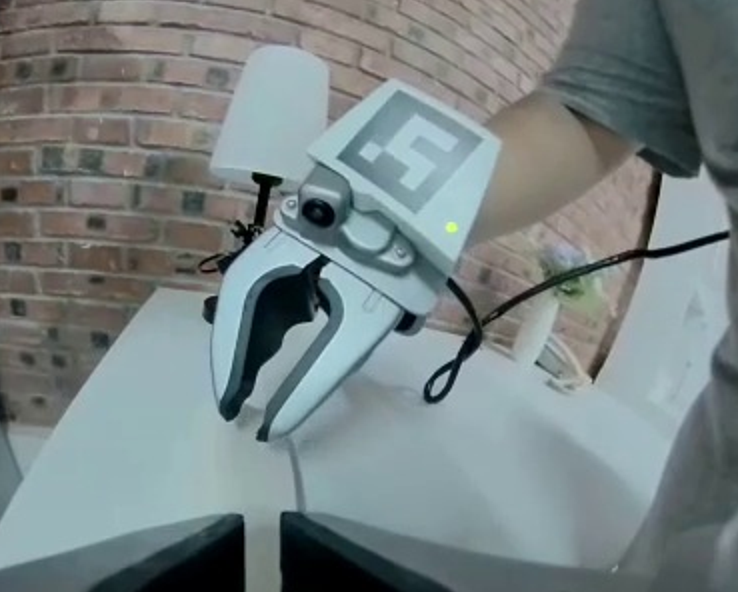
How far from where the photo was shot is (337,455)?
0.716 ft

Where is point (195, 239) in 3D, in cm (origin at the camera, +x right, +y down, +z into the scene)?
(-32.4, -12.5, 52.5)

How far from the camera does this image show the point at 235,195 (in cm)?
54.4

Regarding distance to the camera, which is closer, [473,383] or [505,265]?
[473,383]

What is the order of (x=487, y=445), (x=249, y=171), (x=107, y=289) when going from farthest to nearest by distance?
(x=107, y=289), (x=249, y=171), (x=487, y=445)

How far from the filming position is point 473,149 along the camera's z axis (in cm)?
14.5

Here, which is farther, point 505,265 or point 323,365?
point 505,265

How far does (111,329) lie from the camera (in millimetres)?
469

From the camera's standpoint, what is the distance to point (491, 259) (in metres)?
0.895

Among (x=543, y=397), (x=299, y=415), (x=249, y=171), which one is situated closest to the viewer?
(x=299, y=415)

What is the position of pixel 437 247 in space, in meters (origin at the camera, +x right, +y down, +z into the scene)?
(0.029, -0.021, 0.139)

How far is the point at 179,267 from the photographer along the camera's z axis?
1.708 feet

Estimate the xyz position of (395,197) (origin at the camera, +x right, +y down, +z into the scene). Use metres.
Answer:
(0.013, -0.045, 0.146)

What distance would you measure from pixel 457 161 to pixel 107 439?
26.3cm

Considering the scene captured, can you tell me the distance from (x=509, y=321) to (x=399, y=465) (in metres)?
0.870

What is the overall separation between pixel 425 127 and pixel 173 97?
0.547 meters

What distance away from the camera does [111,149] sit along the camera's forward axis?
16.13 inches

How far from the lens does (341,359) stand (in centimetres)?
15.0

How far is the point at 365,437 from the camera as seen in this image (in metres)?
0.256

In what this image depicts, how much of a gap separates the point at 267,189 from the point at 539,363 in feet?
2.792

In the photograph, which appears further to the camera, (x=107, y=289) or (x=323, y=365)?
(x=107, y=289)

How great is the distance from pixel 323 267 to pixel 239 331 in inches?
2.39

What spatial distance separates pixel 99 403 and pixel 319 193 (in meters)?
0.224
